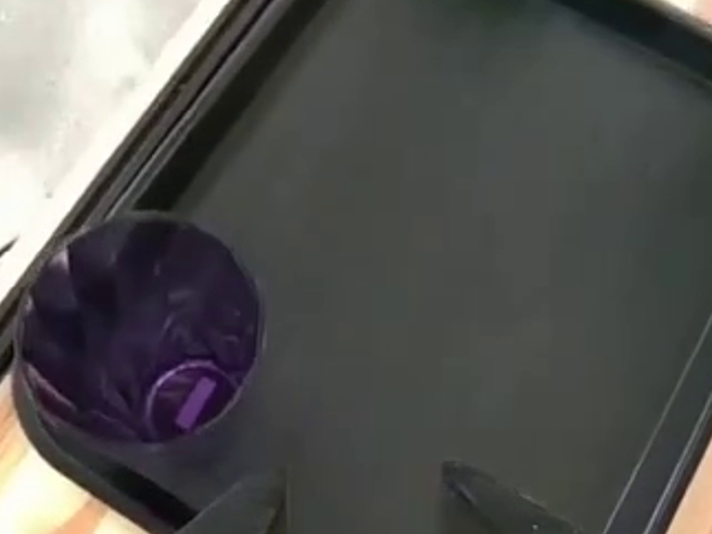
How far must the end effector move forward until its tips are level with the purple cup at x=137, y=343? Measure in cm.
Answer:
22.5 centimetres
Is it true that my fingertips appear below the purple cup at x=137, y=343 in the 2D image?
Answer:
yes
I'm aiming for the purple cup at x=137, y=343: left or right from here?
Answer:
left
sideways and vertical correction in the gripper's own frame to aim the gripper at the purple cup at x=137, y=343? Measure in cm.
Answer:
left by 9.1 centimetres; down by 4.7 centimetres
